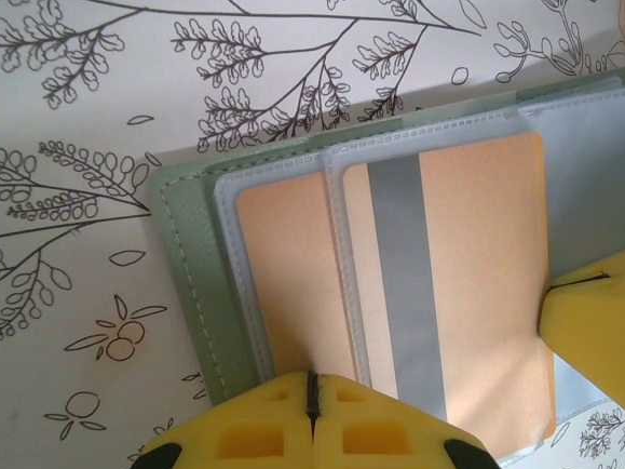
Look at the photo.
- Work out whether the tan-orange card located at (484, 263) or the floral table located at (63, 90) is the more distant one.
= tan-orange card
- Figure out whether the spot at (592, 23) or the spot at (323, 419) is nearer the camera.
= spot at (323, 419)
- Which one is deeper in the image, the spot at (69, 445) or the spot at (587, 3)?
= spot at (587, 3)
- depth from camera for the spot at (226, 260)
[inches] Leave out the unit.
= 3.5
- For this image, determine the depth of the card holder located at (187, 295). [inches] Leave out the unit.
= 3.5
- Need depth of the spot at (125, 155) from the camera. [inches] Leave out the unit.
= 3.2
